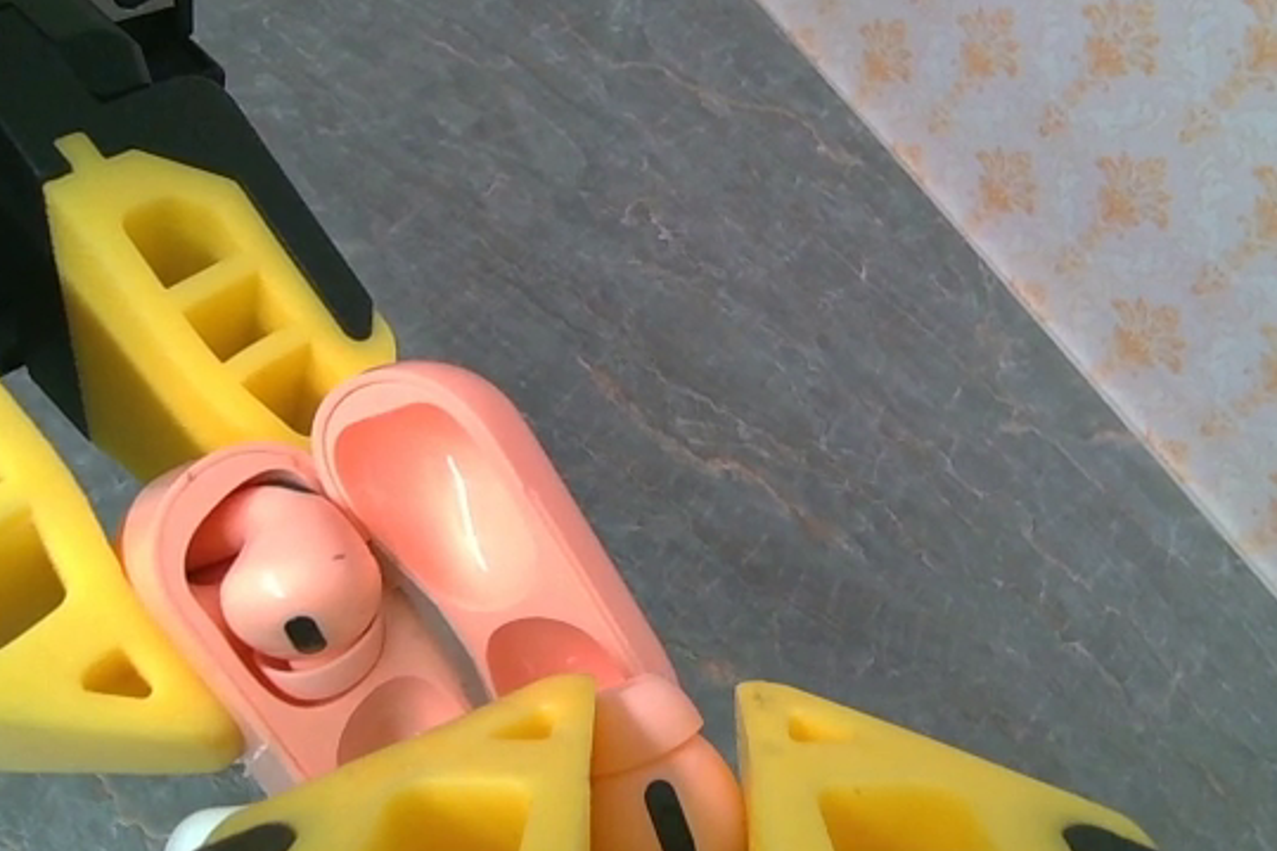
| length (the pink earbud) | 2.4 cm |
